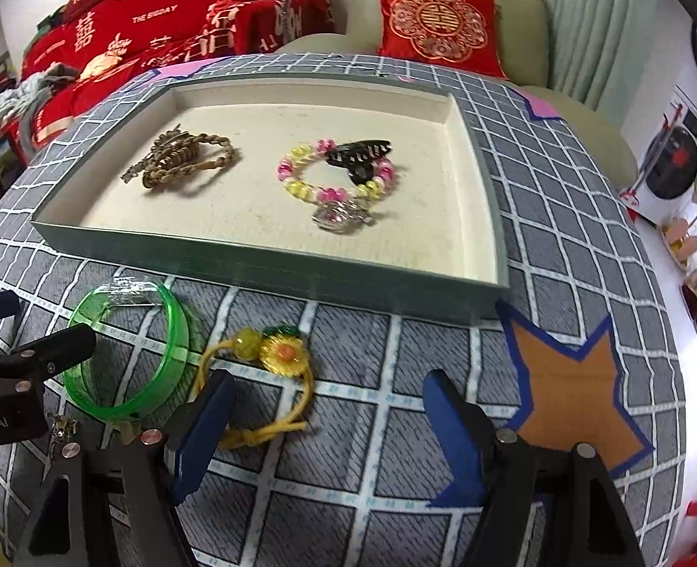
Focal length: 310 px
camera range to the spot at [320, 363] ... 12.4 centimetres.
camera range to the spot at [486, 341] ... 13.3 centimetres.
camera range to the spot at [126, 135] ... 20.0 centimetres.
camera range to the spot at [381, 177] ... 17.7 centimetres.
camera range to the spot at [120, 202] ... 17.2 centimetres.
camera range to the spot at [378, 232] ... 16.4 centimetres.
